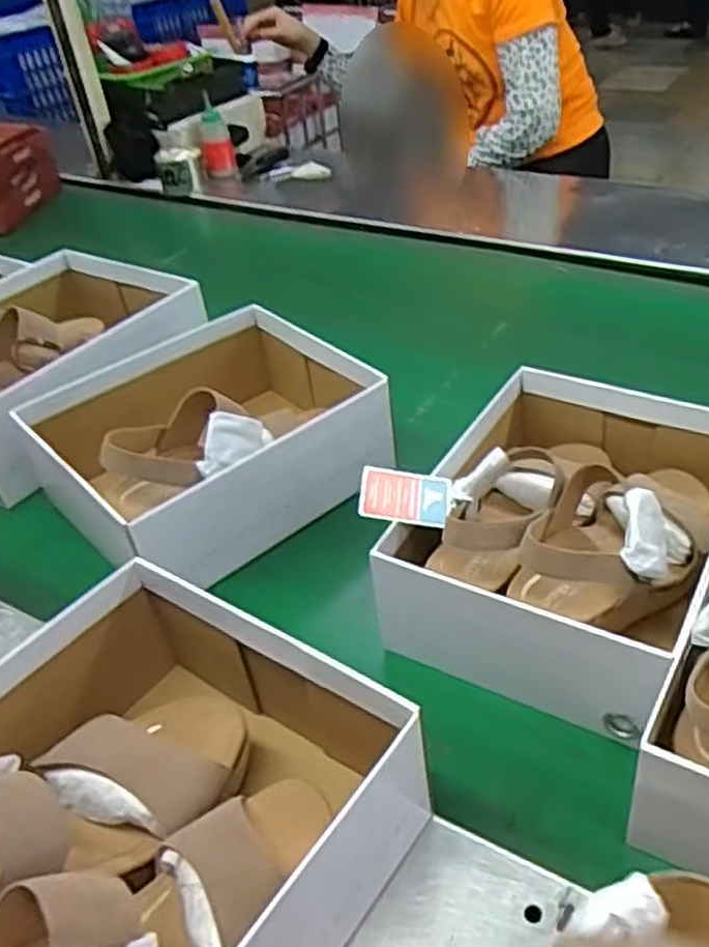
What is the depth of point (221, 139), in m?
1.41
